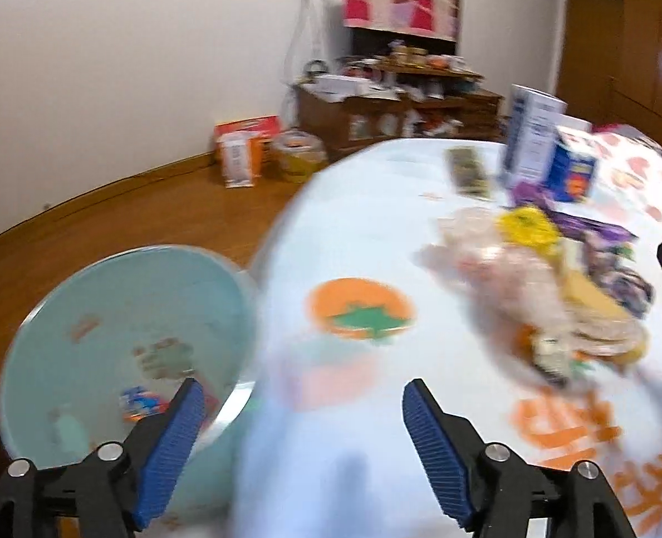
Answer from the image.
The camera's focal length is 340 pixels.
Distance of the spot at (446, 120) relative to the pale blue bin seen at (124, 353)?
227.5 cm
Which sits further from the lens, the cluttered low cabinet seen at (391, 103) or the round table seen at (358, 488)?
the cluttered low cabinet
Check the photo: how much farther is the spot at (446, 120) than the spot at (145, 146)?
42.5 cm
